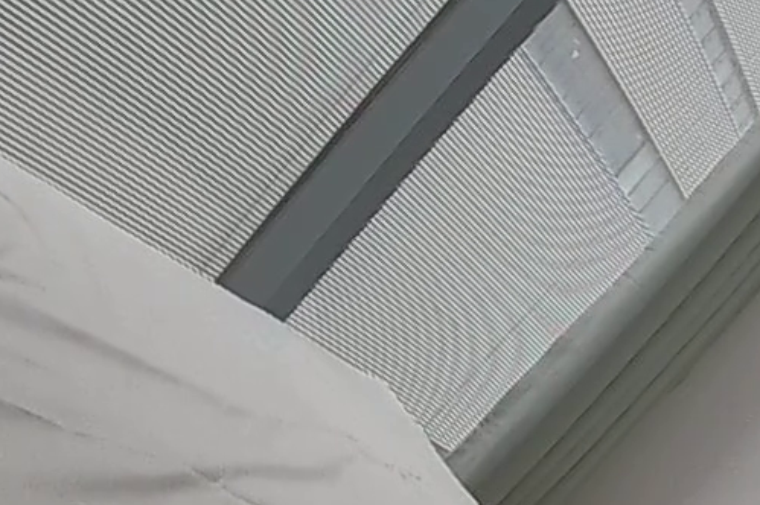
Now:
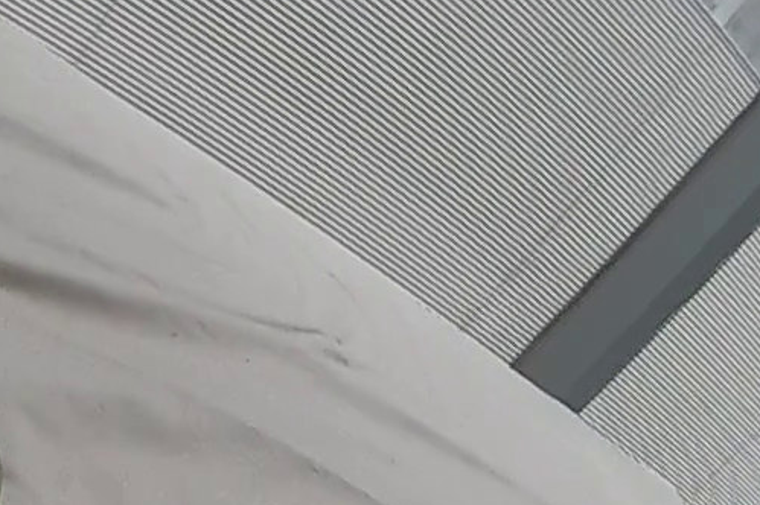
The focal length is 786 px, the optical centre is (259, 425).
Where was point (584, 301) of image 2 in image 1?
[297, 195]
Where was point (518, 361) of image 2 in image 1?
[227, 261]
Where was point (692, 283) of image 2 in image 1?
[389, 183]
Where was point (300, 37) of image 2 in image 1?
out of view
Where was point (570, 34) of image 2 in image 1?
out of view
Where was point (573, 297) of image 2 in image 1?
[286, 192]
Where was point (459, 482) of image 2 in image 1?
[115, 380]
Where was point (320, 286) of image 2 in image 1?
out of view
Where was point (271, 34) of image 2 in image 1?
out of view
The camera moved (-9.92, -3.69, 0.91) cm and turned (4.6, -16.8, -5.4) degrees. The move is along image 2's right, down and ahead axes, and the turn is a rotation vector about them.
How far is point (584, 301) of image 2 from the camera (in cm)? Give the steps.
Match in image 1: (297, 195)
Lens distortion: too large to triangulate
Depth ≈ 139.9 cm
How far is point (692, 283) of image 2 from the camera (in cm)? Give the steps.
Match in image 1: (389, 183)
Lens distortion: too large to triangulate
Depth ≈ 126.5 cm
